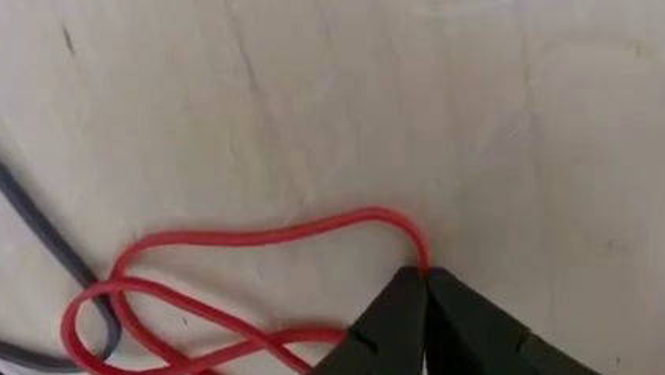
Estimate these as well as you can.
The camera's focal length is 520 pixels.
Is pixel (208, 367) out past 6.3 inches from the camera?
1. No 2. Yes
1. No
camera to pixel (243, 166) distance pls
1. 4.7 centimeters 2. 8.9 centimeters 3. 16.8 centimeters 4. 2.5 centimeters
2. 8.9 centimeters
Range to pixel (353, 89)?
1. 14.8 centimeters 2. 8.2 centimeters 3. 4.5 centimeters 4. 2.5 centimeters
2. 8.2 centimeters
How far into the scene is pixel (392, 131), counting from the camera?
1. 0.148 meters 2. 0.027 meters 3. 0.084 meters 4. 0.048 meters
3. 0.084 meters
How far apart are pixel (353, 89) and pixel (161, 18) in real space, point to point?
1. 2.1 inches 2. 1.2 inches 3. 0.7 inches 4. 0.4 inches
2. 1.2 inches
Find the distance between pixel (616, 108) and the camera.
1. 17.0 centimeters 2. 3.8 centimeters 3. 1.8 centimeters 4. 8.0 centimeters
4. 8.0 centimeters
